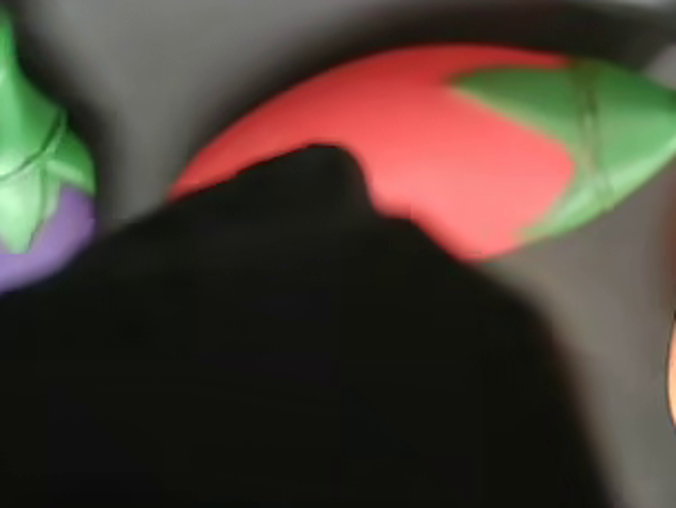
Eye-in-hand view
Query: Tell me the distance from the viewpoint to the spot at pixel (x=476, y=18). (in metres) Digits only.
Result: 0.171
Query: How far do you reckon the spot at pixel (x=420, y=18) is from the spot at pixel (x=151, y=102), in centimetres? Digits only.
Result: 6.2
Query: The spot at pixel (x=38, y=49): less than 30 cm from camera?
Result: yes
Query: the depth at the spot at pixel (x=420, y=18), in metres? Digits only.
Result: 0.173
